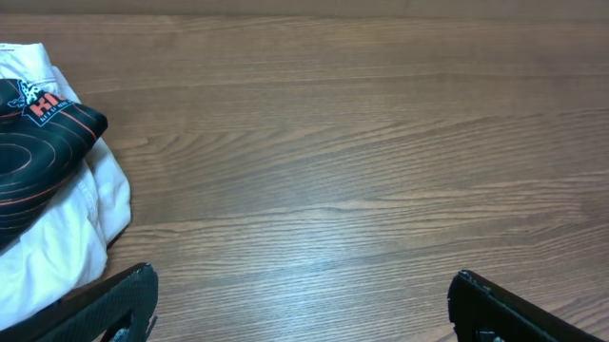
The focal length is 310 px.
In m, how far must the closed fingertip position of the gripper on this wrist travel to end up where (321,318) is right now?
0.264

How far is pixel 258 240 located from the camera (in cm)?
35.9

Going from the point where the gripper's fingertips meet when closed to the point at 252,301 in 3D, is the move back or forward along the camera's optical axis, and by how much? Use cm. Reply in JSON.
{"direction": "forward", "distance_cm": 23.1}

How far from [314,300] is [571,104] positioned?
58.6cm

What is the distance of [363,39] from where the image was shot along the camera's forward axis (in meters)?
0.562

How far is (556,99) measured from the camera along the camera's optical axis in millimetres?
556

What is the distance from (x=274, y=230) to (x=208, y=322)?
118mm

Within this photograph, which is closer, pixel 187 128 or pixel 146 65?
pixel 187 128

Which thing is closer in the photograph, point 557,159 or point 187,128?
point 187,128

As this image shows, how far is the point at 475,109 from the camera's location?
20.22 inches

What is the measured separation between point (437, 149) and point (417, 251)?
0.166 m

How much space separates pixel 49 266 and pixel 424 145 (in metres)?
0.462

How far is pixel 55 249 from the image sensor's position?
0.271 m

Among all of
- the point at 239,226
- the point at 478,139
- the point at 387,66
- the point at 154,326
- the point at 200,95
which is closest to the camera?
the point at 154,326

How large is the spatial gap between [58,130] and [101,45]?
0.856 feet

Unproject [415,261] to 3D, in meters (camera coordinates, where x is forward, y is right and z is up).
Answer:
(0.373, 0.133, -0.109)

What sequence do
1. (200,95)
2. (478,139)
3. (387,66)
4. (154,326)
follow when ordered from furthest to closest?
1. (387,66)
2. (478,139)
3. (200,95)
4. (154,326)

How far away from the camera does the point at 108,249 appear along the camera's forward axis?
1.088 feet

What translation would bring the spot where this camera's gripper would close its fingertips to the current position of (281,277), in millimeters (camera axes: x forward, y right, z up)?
(247, -26, -84)

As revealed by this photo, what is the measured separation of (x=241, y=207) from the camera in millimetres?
375

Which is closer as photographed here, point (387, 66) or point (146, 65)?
point (146, 65)

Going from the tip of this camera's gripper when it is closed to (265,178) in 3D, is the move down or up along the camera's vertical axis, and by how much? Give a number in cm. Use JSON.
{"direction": "up", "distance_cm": 2.6}

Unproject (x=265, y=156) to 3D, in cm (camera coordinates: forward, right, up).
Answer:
(41.5, -5.4, 2.1)

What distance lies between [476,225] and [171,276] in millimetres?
380

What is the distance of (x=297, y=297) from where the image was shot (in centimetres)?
33.5

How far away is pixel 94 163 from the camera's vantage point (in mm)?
341

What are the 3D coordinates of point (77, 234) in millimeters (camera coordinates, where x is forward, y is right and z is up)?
(284, -212, -58)
